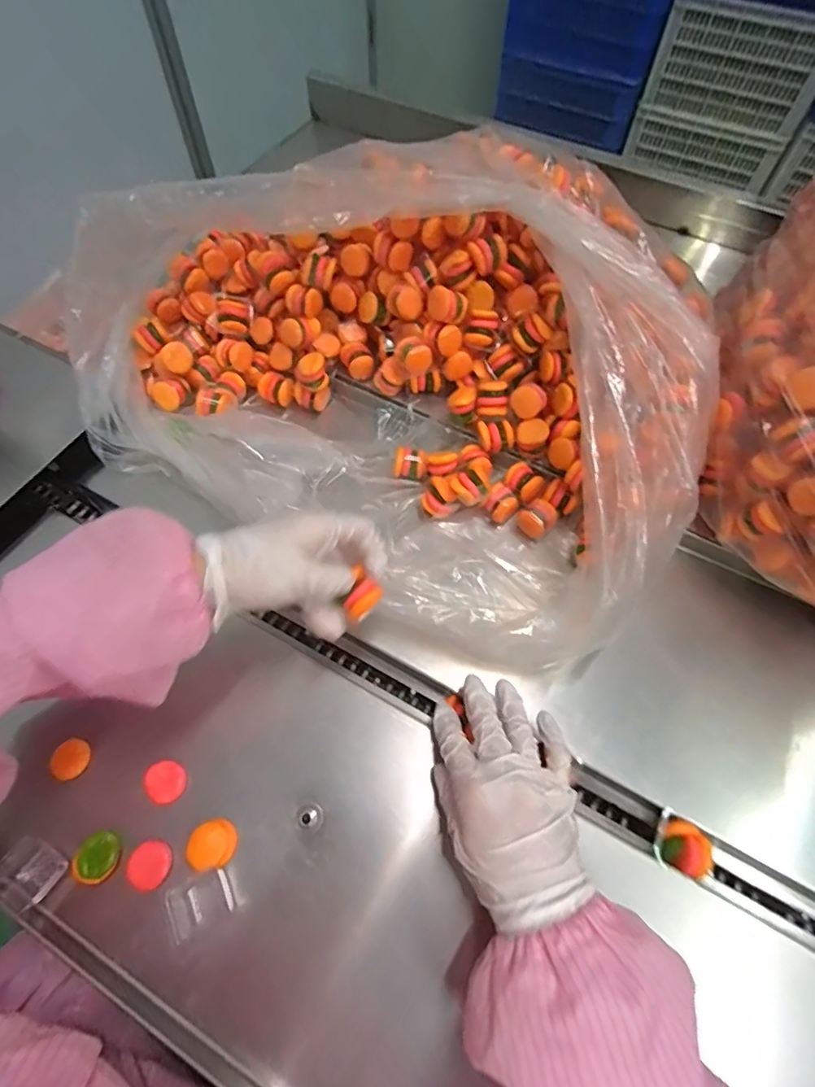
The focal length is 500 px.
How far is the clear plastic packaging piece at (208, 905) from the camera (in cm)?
33.4
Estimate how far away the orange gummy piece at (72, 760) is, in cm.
37.5
